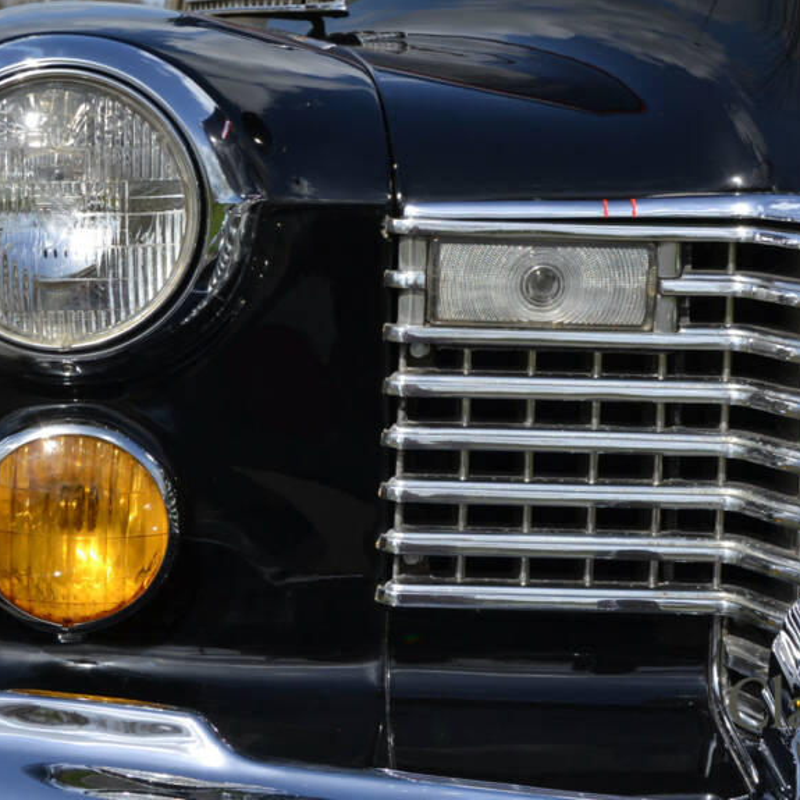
So how far away from us is the chrome fog light ring at pixel 59,436 in this picture (m)? Return JSON. -> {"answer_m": 1.24}
The front fender at pixel 173,388 — depth (m)? Return JSON. -> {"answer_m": 1.25}
Estimate the distance that separates the headlight lens at pixel 61,212 and the horizontal chrome grille bar at pixel 640,604. Give it in m. Return JSON. -> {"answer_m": 0.45}
